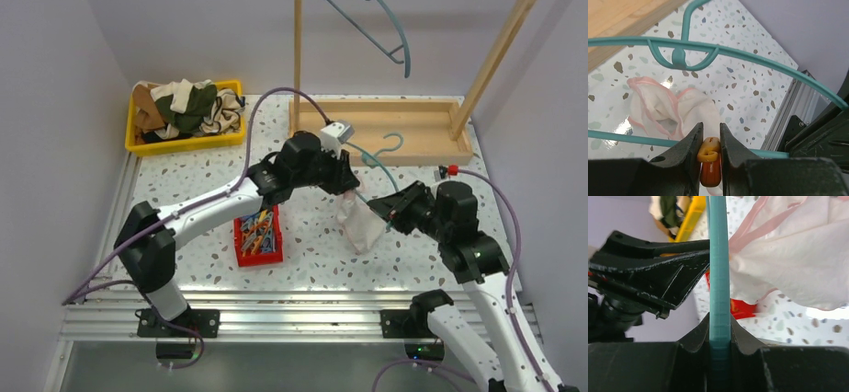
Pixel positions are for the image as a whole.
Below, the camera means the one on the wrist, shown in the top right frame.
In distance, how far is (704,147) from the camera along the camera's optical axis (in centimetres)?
10.8

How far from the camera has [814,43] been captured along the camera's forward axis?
0.500 metres

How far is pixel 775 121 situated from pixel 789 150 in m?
0.326

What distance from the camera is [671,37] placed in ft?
1.245

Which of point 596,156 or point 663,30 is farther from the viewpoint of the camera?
point 663,30

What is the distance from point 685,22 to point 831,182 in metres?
0.151

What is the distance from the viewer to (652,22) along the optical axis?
1.154 feet

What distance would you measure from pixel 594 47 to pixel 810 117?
23.53 inches

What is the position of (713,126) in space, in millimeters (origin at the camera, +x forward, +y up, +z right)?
(355, -59, -17)

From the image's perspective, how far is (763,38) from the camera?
0.529m

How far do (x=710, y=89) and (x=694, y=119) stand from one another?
93 millimetres

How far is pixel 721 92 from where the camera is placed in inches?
15.94

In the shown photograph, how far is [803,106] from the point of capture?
0.532 metres

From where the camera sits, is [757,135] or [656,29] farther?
[757,135]

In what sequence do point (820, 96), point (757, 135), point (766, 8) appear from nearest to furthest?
point (757, 135) < point (766, 8) < point (820, 96)

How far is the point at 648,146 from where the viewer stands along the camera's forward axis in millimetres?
303

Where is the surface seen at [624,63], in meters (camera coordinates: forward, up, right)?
(0.318, 0.071, -0.195)
